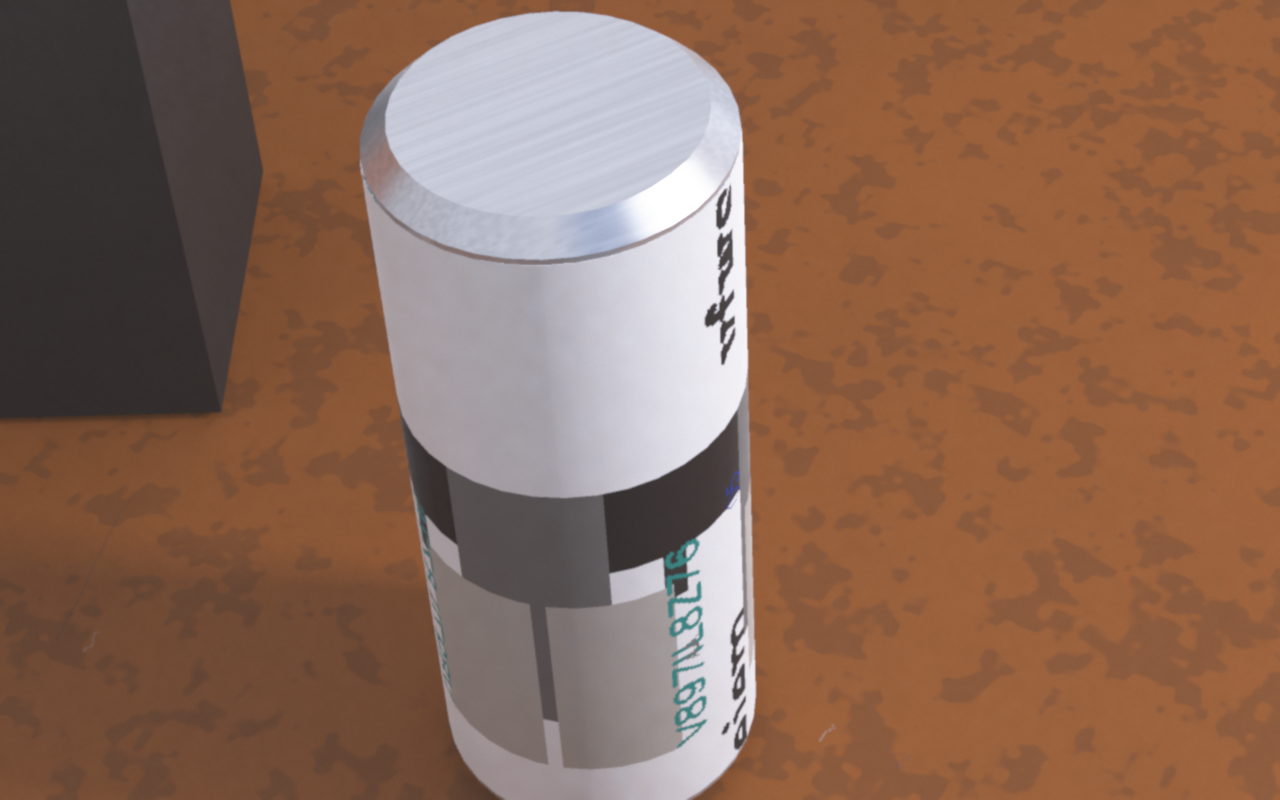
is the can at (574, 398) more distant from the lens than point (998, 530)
no
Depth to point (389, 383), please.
Point (389, 383) sits 50.9cm from the camera.
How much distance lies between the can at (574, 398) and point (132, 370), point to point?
As the crow flies, the can at (574, 398) to point (132, 370) is 16.5cm.
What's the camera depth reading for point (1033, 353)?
From the viewpoint of this photo, point (1033, 353) is 50.6cm away.
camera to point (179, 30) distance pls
From where the picture was taken, point (179, 30) is about 47.4cm away.
